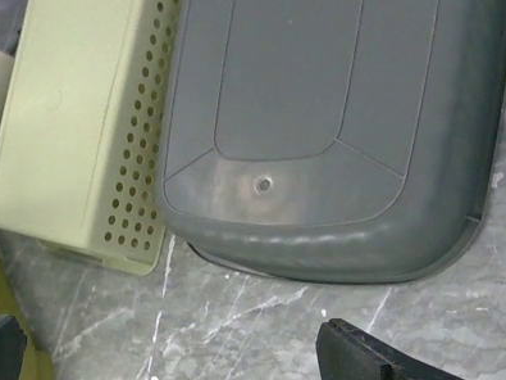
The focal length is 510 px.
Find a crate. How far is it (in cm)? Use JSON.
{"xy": [72, 180], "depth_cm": 45.2}
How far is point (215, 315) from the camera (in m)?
0.43
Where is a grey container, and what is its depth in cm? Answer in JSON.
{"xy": [337, 86], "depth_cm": 32.2}
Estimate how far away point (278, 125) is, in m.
0.35
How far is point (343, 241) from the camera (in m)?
0.31
